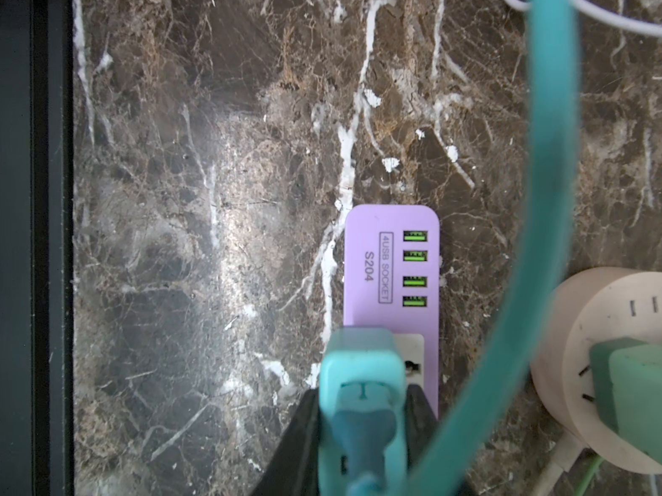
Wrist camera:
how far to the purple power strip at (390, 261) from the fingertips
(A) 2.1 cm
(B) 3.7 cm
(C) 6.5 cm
C
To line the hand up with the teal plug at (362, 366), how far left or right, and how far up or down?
right: 0.1 cm, up: 2.0 cm
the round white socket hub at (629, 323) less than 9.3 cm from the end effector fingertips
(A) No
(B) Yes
A
